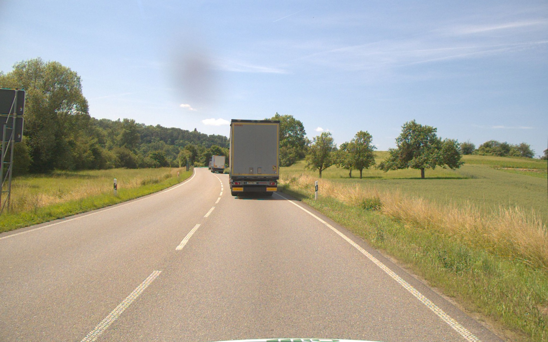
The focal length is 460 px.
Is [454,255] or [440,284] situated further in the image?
[454,255]

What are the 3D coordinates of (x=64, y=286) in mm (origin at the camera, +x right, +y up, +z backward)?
(-2724, -1446, -5881)

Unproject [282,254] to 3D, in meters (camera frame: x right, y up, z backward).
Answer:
(0.08, -1.50, -8.42)

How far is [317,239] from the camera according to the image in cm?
1020

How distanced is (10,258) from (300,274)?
488 centimetres

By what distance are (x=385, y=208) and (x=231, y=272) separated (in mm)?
8433

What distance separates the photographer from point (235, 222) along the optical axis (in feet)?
43.7

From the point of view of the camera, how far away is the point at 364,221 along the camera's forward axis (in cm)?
1357

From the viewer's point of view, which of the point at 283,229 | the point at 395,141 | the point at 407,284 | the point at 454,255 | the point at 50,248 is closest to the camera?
the point at 407,284

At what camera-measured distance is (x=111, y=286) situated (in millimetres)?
6009

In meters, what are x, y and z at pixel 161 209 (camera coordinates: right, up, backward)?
(-4.36, -1.47, -17.14)

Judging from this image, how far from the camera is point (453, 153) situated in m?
57.8

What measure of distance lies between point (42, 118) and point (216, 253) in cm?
5707

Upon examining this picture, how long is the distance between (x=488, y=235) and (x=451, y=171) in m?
65.5

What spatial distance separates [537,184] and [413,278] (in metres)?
41.3

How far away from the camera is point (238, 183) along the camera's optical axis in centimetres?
2598

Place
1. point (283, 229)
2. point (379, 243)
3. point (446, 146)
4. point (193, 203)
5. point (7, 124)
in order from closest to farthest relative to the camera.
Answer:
point (379, 243) < point (283, 229) < point (7, 124) < point (193, 203) < point (446, 146)

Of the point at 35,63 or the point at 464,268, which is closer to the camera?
the point at 464,268

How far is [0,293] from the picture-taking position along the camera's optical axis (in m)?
5.59

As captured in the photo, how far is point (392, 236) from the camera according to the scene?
414 inches

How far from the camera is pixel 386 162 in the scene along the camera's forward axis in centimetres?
5897

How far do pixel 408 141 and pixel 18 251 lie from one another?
57826mm
